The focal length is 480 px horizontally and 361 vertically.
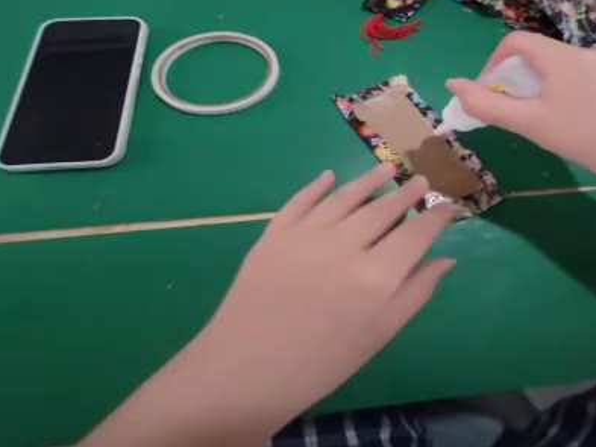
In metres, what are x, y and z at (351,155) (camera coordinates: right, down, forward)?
(0.034, -0.056, 0.309)

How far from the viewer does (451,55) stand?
322mm

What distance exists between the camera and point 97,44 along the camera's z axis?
0.334 metres

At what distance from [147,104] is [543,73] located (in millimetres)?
260

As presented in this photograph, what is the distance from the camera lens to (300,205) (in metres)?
0.246

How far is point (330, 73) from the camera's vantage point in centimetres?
32.6

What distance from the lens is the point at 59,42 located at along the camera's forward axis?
33.8 centimetres

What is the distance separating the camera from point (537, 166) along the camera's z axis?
301 millimetres

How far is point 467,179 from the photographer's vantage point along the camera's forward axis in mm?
302

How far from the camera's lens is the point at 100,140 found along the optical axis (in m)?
0.320

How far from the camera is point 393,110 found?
1.035 feet

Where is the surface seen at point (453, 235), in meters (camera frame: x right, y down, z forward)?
(0.095, 0.011, 0.299)

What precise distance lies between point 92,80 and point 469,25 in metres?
0.286

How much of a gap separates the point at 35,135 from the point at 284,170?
0.532ft

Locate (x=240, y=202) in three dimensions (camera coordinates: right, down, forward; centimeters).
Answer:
(-3.4, -1.8, 30.8)
